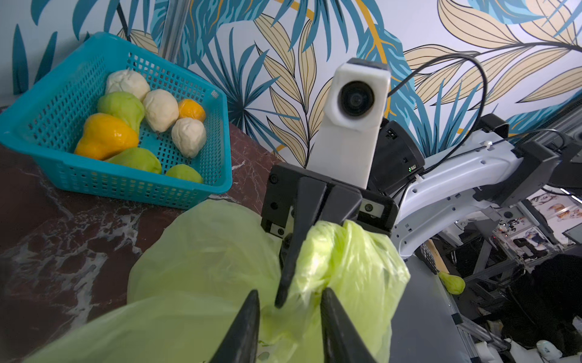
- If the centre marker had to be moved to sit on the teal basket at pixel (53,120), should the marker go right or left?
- left
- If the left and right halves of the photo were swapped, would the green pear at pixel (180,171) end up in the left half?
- no
